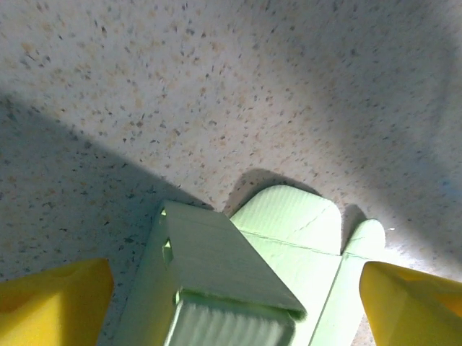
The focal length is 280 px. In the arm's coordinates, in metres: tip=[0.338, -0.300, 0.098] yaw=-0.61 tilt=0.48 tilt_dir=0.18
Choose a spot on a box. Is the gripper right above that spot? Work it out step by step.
Box: at (216, 259)
Spot straight below the gripper: (234, 275)
Gap right in the image: about -0.004 m
Gap up in the image: about 0.002 m
Image right, in the arm's axes = (cos(yaw), sin(yaw)) = (cos(-0.61), sin(-0.61)) = (0.820, -0.573)
Image up, in the arm's axes = (-sin(yaw), cos(yaw)) = (0.573, 0.820)
Move = gap right * image right + gap up * image up = -0.004 * (0.820, -0.573) + 0.002 * (0.573, 0.820) = (-0.002, 0.004) m
Target = tip + move = (0.338, -0.300) + (-0.002, 0.004) = (0.336, -0.296) m
Length of the move = sqrt((-0.002)^2 + 0.004^2) = 0.004 m
Lined up (within 0.02 m)? 0.004 < 0.02, so yes
